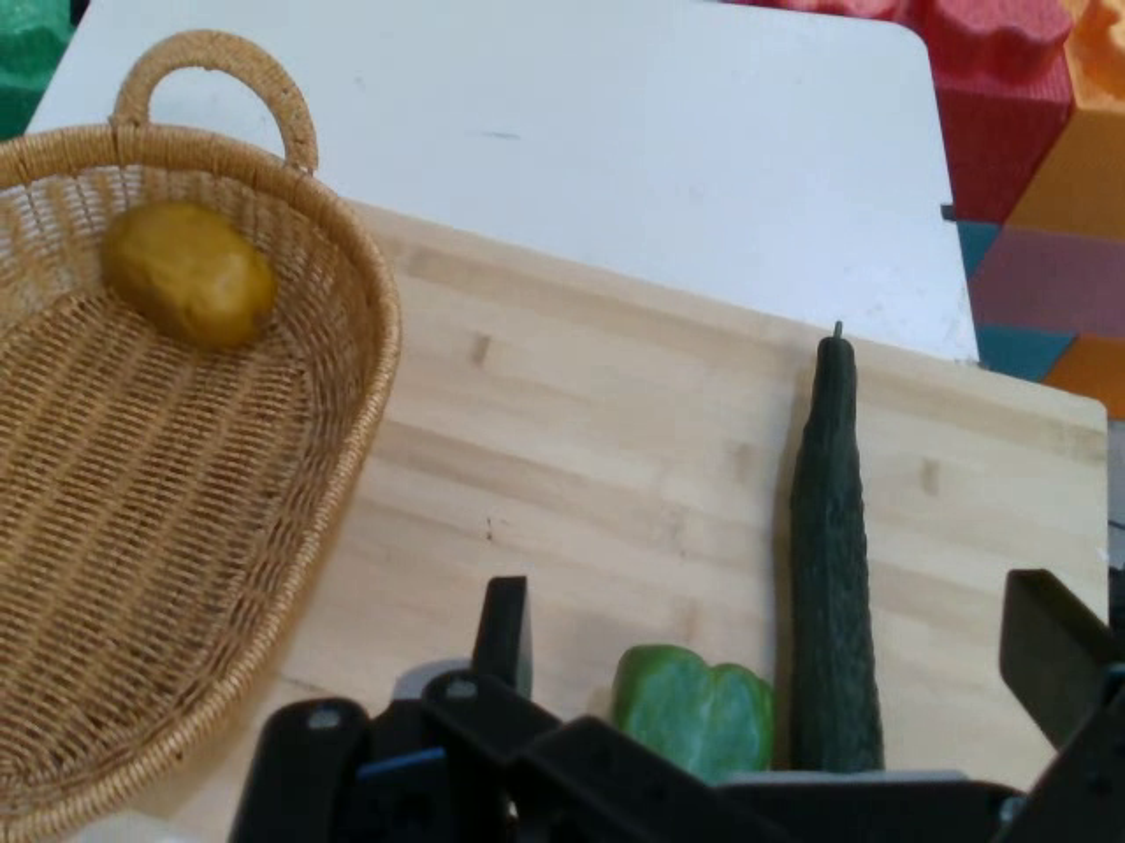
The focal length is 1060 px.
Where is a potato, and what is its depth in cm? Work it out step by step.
Pixel: (187, 269)
Edge pixels: (122, 214), (263, 333)
Size in the image = sqrt((263 - 122)^2 + (333 - 214)^2) = 185 px
True size: about 9.1 cm
Depth = focal length * true size / size in the image = 1060 * 9.1 / 185 = 52.1 cm
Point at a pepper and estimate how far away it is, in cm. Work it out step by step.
Pixel: (693, 706)
Edge pixels: (612, 691), (772, 738)
Size in the image = sqrt((772 - 612)^2 + (738 - 691)^2) = 167 px
True size: about 6.5 cm
Depth = focal length * true size / size in the image = 1060 * 6.5 / 167 = 41.3 cm
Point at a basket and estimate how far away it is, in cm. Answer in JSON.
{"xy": [343, 378], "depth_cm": 54.6}
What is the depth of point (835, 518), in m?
0.497
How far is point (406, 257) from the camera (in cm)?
61.4
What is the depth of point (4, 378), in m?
0.537
